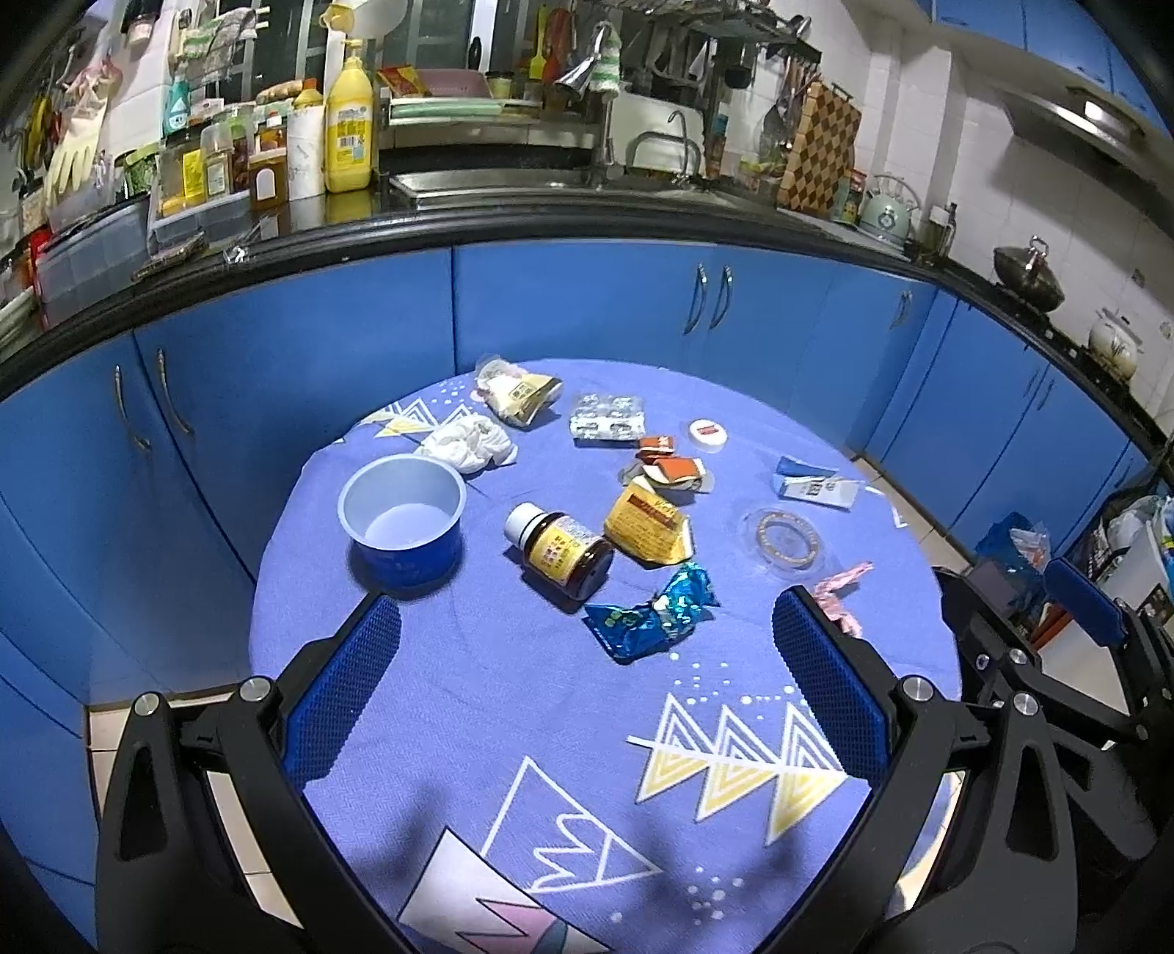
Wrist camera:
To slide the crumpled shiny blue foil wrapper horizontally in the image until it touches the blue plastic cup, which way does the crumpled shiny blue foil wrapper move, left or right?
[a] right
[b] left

b

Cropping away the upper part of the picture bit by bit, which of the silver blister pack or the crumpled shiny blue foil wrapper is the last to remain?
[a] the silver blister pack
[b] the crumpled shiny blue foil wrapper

b

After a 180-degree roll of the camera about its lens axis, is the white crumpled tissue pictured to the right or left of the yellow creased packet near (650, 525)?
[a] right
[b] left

a

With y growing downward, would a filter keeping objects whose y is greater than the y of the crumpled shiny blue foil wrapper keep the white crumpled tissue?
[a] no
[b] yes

a

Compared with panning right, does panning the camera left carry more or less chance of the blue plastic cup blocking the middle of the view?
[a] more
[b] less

a

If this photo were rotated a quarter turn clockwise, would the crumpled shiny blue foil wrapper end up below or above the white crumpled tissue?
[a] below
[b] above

a

